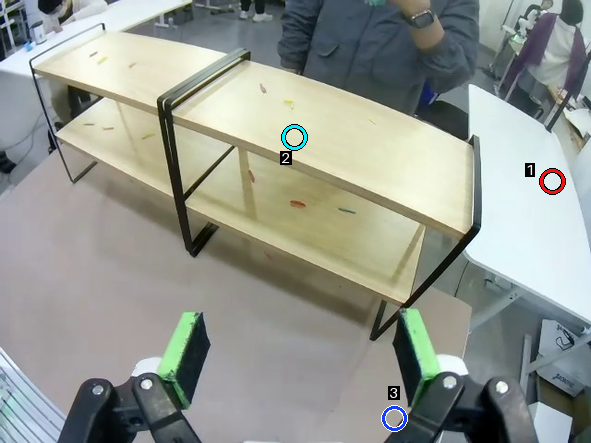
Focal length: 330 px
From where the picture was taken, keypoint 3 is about 51.4 cm away.
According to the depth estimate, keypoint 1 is 102.7 cm from the camera.
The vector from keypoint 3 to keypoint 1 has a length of 111.0 cm.
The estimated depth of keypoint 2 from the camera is 39.5 cm.
